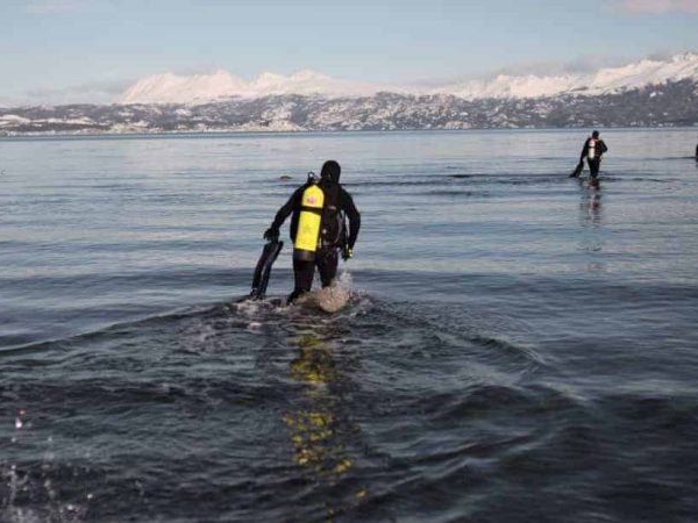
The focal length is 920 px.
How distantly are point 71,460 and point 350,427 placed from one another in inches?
93.7

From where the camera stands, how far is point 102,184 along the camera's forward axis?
50667mm

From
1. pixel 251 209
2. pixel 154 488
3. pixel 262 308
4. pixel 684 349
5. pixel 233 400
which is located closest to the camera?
pixel 154 488

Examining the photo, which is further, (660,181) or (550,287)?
(660,181)

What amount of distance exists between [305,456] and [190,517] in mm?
1367

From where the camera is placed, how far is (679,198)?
111 feet

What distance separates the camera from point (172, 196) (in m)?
40.0

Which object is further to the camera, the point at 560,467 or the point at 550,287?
the point at 550,287

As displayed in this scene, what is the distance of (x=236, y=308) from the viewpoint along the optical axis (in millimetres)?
13817

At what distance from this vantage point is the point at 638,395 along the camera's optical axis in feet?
29.7

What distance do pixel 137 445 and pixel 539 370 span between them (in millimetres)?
4558

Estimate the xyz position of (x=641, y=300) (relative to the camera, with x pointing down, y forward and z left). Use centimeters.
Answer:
(61, 1454, -458)

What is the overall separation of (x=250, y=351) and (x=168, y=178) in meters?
47.3

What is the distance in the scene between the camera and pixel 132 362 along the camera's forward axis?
1051cm

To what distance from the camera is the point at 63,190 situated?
151 ft

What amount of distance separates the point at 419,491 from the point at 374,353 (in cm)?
432

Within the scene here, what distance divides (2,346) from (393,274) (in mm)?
8286

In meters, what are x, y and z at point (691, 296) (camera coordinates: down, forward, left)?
(0.56, 14.76, -5.43)

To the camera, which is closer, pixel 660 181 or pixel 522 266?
pixel 522 266

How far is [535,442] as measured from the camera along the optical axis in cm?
766

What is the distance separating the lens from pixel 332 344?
11.4 metres

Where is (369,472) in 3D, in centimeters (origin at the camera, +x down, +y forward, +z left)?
(160, 693, -15)

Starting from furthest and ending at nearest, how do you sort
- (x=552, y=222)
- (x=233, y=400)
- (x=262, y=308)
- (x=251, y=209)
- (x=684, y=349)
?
(x=251, y=209)
(x=552, y=222)
(x=262, y=308)
(x=684, y=349)
(x=233, y=400)
